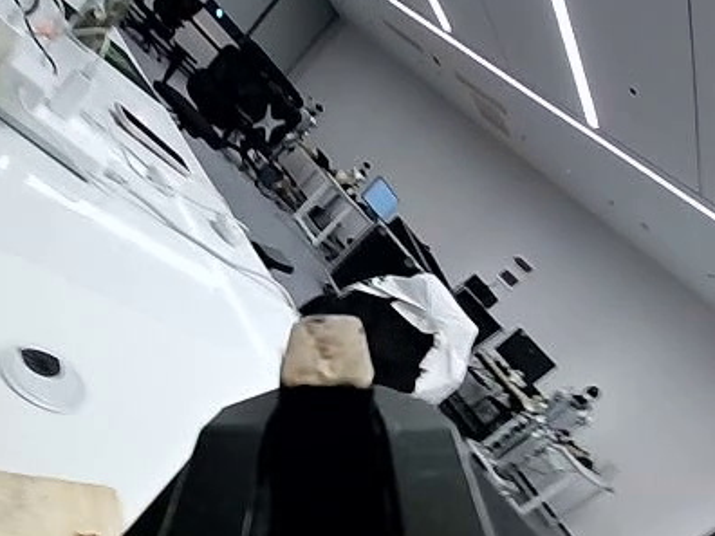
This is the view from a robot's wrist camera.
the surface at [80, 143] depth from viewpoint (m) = 0.660
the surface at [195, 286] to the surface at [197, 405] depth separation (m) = 0.222
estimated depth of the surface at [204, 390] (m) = 0.488
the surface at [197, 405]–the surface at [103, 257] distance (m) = 0.193
